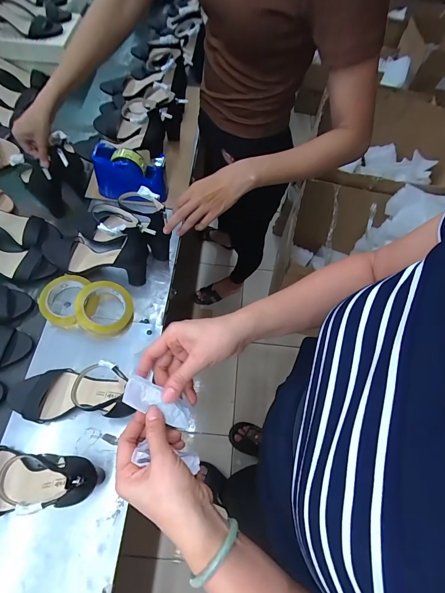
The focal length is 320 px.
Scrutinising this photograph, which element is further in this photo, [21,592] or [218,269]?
[218,269]

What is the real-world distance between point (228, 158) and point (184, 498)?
660 millimetres

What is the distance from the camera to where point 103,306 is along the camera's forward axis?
0.670 meters

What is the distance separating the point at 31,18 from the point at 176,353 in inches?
48.54

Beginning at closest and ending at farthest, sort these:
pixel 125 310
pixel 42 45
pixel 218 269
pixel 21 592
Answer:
pixel 21 592 → pixel 125 310 → pixel 42 45 → pixel 218 269

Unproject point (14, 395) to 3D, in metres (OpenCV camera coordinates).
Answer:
(-0.363, 0.172, 0.549)

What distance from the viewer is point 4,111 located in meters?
0.916

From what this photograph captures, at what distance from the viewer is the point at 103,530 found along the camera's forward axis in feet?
1.607

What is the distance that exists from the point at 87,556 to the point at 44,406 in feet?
0.781

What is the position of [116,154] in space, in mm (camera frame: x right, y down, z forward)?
(-239, -320, 712)

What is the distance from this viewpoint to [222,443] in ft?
4.099

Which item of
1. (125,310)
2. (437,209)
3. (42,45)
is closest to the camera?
(125,310)

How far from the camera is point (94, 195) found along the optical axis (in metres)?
0.776

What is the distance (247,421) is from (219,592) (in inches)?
41.92

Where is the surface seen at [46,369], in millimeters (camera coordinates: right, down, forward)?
(-326, 135, 584)

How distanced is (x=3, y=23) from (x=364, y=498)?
1445 millimetres

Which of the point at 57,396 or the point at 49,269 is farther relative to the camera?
the point at 49,269

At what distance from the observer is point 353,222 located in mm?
1351

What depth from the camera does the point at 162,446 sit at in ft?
1.003

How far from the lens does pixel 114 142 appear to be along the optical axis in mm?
868

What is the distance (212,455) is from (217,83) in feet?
3.941

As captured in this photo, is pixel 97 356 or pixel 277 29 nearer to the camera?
pixel 277 29

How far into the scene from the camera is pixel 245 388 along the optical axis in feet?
4.265
